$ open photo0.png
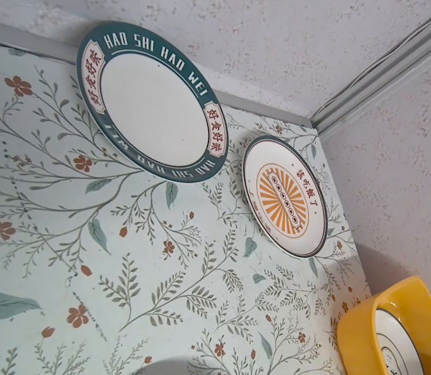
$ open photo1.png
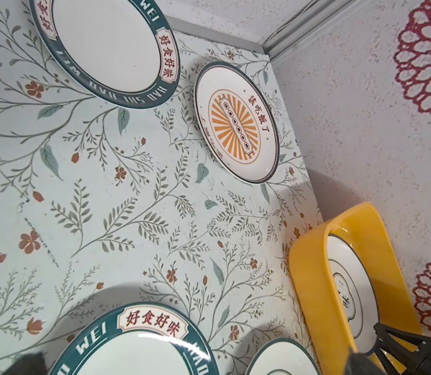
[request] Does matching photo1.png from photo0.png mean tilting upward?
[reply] no
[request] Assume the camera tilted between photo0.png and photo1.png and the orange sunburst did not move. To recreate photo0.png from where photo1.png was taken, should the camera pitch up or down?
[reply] up
